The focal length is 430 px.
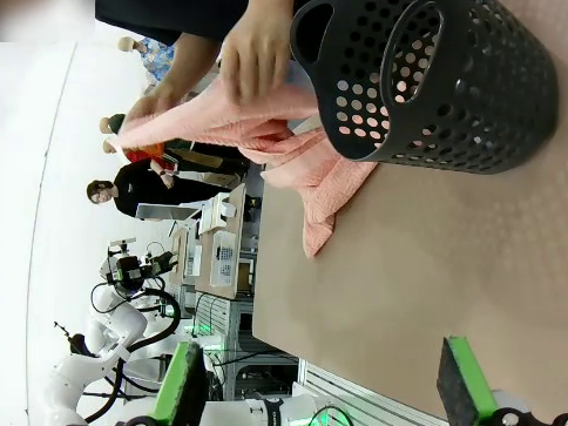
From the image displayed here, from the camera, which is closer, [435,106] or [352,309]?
[435,106]

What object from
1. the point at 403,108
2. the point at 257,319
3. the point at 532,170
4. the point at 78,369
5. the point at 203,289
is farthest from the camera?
the point at 203,289

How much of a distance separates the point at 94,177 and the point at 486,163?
14.583ft

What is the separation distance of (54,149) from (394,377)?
14.628 feet

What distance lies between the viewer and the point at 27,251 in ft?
12.818

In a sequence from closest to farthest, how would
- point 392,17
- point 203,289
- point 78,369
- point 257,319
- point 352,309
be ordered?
point 392,17 → point 352,309 → point 78,369 → point 257,319 → point 203,289

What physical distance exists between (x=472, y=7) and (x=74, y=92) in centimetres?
474.0

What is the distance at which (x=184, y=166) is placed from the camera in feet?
13.218

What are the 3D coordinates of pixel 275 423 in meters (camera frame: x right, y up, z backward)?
(-0.028, -0.555, -1.030)

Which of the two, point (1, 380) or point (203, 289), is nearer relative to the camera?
point (203, 289)

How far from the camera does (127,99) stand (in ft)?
14.437

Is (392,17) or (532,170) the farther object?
(392,17)

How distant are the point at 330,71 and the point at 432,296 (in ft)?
1.103

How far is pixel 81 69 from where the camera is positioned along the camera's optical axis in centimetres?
420.8

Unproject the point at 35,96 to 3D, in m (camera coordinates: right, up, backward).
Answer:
(-2.732, 1.296, -3.993)

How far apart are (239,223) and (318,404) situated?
1.260 meters

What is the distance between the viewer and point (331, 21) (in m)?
0.496

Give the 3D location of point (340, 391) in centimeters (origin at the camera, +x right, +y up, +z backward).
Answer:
(14.2, -45.3, -100.5)

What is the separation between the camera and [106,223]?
4.277 meters

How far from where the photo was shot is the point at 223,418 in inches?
38.85

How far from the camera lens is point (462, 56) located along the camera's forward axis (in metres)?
0.313

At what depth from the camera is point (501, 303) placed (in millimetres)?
445

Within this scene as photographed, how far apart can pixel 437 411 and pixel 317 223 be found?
1.546 feet
